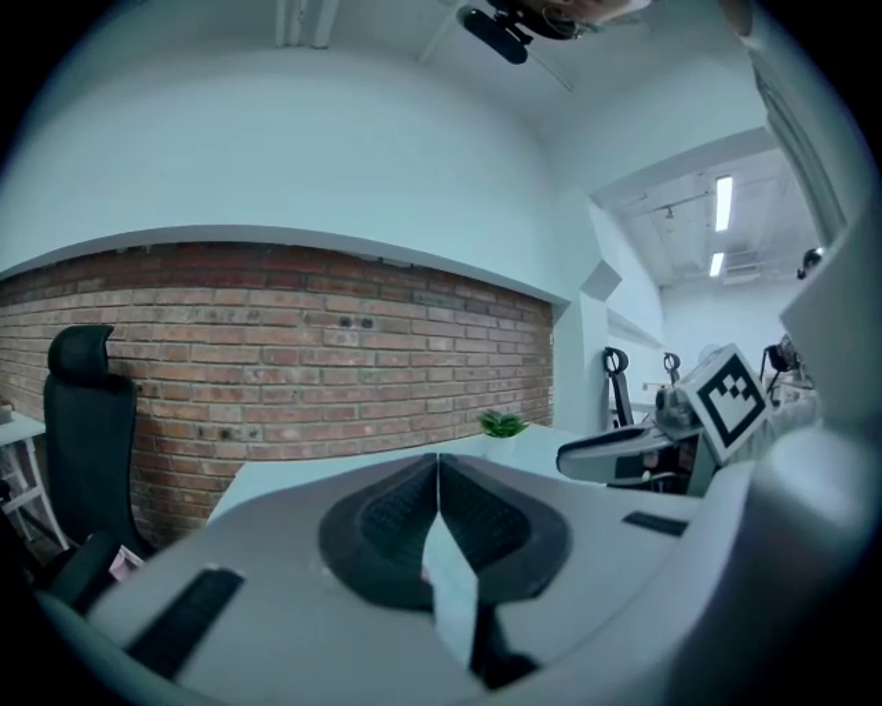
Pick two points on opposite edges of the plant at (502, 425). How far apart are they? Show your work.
Actual span ≈ 13.4 cm
Opposite edges: (480, 421), (524, 430)
Span in pixels = sqrt((524 - 480)^2 + (430 - 421)^2) = 45 px
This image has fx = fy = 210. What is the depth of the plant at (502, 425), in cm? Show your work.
Distance from the camera = focal length * actual span / span in pixels = 210 * 13.4 / 45 = 62.5 cm
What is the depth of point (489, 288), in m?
0.923
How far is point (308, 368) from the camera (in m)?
0.572
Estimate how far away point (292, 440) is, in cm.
53.6
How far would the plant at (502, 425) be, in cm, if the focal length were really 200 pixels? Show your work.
Distance from the camera = focal length * actual span / span in pixels = 200 * 13.4 / 45 = 59.6 cm
